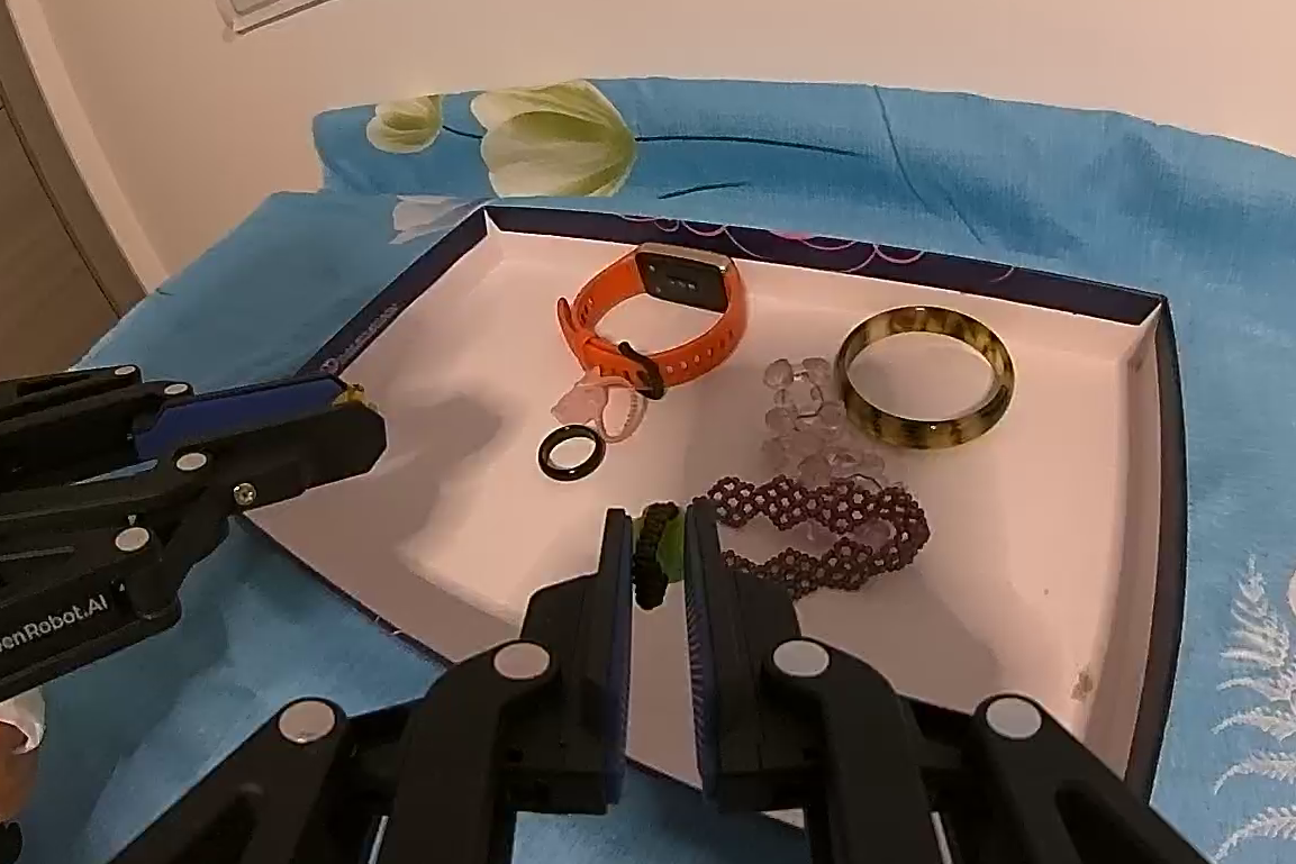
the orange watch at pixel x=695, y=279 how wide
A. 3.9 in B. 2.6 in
B.

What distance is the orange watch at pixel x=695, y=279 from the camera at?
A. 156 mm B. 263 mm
B.

